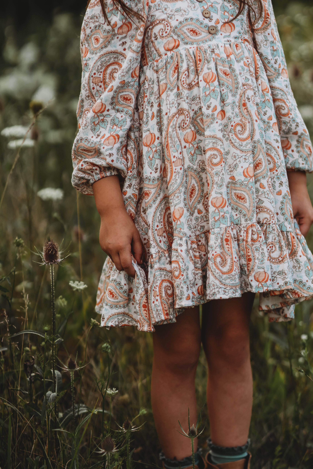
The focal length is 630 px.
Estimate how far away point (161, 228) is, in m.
0.962
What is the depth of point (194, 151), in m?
0.962
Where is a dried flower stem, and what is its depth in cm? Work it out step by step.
Position in the image: (53, 350)
Edges: (51, 264), (56, 449)
Span in pixels = sqrt((56 - 51)**2 + (449 - 264)**2) = 185 px
Physical span ~ 26.9 cm
Distance = focal length * physical span / span in pixels = 630 * 26.9 / 185 = 91.6 cm
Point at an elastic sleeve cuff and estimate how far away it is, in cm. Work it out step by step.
Position in the image: (91, 178)
Edges: (72, 184), (117, 169)
Span in pixels = sqrt((117 - 72)**2 + (184 - 169)**2) = 47 px
Physical span ~ 7.5 cm
Distance = focal length * physical span / span in pixels = 630 * 7.5 / 47 = 100.5 cm
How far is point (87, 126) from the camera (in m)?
0.972
